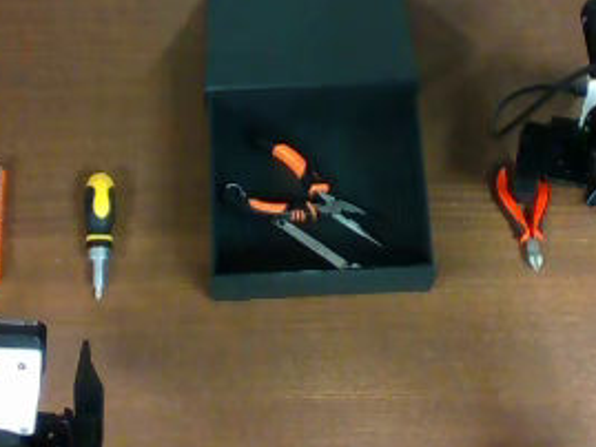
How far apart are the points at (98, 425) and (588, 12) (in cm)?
50.9
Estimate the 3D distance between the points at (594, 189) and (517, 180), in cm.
6.7
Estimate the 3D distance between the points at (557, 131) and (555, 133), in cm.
0.3
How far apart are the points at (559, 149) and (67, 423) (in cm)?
46.5
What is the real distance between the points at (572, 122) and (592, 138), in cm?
6.2
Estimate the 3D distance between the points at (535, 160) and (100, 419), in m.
0.430
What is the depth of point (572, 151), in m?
0.871
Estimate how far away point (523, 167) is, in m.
0.889
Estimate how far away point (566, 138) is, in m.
0.877
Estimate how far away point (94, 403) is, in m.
0.740
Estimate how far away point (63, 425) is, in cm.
71.4
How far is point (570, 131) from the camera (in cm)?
88.0
